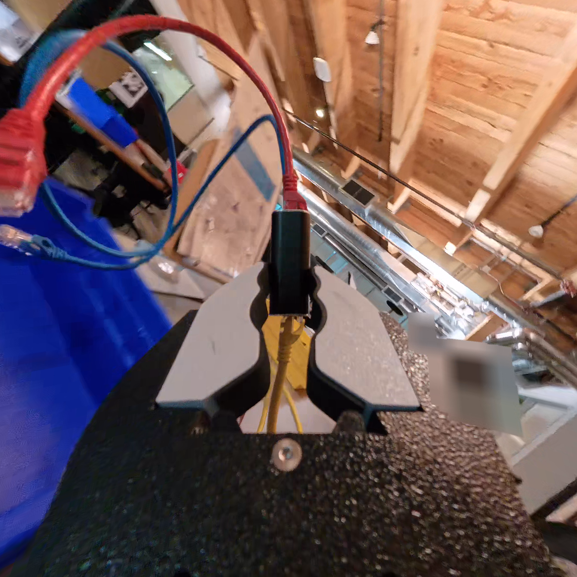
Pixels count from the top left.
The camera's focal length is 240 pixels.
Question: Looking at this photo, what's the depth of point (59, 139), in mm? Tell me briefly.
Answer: Point (59, 139) has a depth from the camera of 1312 mm.

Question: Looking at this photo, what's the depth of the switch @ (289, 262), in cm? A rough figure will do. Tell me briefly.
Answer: From where the picture was taken, the switch @ (289, 262) is about 12 cm away.

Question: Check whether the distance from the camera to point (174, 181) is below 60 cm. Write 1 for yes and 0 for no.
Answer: 1

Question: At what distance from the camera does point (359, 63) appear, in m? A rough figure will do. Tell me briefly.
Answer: Looking through the camera, point (359, 63) is about 3.19 m away.

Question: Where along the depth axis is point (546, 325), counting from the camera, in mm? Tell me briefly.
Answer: Point (546, 325) appears at a camera distance of 3264 mm.

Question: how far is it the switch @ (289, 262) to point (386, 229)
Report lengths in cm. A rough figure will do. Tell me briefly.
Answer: The distance separating the switch @ (289, 262) and point (386, 229) is roughly 448 cm.

